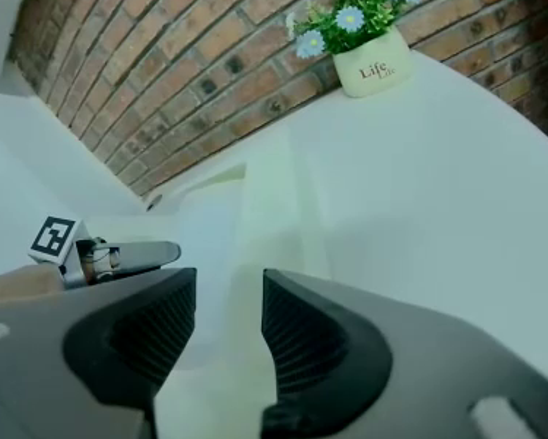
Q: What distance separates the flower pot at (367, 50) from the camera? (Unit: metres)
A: 0.247
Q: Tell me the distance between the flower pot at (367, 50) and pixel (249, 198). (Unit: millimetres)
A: 264
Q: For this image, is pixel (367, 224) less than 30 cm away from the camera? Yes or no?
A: Yes.
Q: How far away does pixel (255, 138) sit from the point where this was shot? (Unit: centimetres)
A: 45.7
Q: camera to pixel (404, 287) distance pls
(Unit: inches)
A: 6.2
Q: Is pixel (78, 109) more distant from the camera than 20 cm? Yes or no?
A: Yes.
